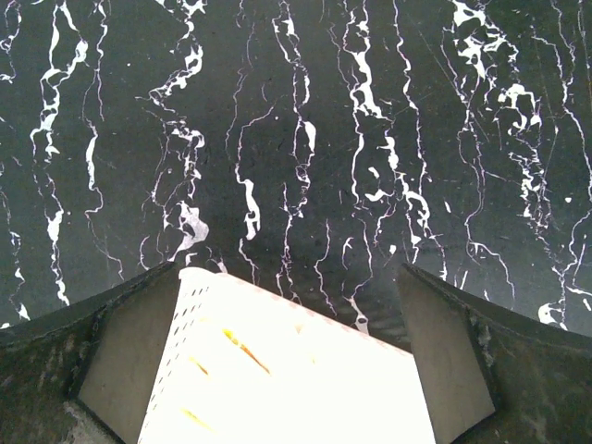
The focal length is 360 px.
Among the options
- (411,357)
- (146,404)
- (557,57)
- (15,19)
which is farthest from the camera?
(15,19)

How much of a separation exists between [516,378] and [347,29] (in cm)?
32.5

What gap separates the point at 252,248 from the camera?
0.31 metres

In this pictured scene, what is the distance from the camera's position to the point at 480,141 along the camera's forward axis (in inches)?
12.28

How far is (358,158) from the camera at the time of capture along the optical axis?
315 mm

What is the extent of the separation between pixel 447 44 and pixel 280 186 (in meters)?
0.19

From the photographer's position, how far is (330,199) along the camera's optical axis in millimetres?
314

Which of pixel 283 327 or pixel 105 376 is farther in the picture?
pixel 283 327

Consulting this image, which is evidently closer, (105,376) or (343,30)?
(105,376)

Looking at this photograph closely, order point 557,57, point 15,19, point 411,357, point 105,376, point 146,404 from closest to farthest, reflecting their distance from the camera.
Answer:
point 105,376 < point 146,404 < point 411,357 < point 557,57 < point 15,19

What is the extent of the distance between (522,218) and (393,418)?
0.20m

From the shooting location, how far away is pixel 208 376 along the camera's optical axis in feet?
0.96

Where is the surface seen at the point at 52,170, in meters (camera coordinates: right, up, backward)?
(-0.215, 0.050, -0.326)

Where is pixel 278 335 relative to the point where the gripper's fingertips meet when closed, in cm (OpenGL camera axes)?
(-0.7, -7.1, -14.6)

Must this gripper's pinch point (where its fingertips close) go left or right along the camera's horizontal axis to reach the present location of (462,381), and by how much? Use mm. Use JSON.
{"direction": "right", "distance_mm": 46}

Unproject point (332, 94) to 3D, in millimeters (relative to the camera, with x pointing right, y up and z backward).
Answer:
(39, 115, -320)

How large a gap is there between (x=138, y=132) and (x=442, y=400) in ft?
1.03

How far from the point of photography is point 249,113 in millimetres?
322

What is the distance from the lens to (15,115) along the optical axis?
1.085 feet

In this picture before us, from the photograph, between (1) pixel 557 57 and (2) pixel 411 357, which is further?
(1) pixel 557 57

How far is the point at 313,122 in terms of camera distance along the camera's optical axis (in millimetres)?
319

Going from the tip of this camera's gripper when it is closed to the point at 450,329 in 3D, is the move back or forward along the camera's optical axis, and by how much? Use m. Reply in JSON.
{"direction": "back", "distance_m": 0.048}

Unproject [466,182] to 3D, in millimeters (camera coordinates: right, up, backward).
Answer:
(153, 37, -310)

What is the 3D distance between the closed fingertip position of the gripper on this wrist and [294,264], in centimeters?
16.4

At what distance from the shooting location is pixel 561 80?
1.024 ft

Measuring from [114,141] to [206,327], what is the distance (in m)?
0.19

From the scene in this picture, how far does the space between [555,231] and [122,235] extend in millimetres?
374
